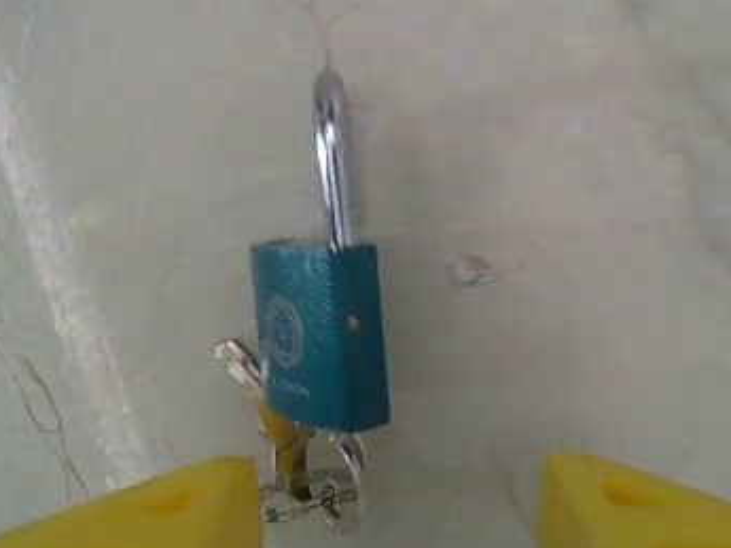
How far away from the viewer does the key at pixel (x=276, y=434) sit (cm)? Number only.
12.8
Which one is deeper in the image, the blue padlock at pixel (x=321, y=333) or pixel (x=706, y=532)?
blue padlock at pixel (x=321, y=333)
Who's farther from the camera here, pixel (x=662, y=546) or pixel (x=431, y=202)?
pixel (x=431, y=202)
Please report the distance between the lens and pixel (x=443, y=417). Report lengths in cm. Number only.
13.1
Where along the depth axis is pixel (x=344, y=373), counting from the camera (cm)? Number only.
11.3
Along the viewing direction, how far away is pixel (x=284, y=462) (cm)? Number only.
13.0
